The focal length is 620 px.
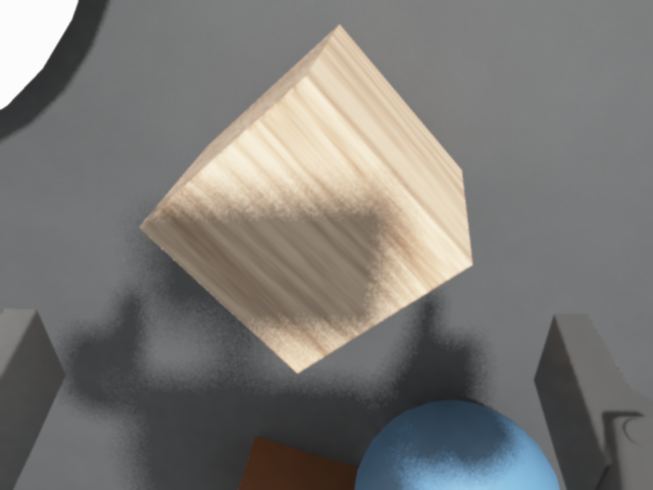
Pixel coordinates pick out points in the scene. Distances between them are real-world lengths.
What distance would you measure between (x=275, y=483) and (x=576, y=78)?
0.18 meters

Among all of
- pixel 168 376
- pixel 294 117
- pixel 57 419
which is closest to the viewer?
pixel 294 117

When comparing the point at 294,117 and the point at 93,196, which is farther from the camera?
the point at 93,196

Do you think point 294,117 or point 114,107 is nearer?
point 294,117

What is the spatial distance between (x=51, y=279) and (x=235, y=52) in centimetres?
11.9

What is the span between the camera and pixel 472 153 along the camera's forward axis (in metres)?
0.19

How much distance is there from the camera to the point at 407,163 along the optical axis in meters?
0.15

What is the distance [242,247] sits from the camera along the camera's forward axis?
151 millimetres

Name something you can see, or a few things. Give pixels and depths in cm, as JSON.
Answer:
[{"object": "cube", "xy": [318, 208], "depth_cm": 14.2}]

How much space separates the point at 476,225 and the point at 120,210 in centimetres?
12.4

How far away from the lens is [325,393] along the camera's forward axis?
24.9 centimetres

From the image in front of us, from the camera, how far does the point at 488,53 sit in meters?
0.17

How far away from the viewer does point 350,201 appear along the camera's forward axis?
0.14m

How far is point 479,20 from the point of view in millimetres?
171

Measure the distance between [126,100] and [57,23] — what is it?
34 mm

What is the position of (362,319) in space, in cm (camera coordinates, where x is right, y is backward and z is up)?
(0.9, -15.6, -1.9)

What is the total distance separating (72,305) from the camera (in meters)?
0.24

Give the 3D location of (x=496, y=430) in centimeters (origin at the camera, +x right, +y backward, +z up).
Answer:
(5.6, -20.3, -6.1)
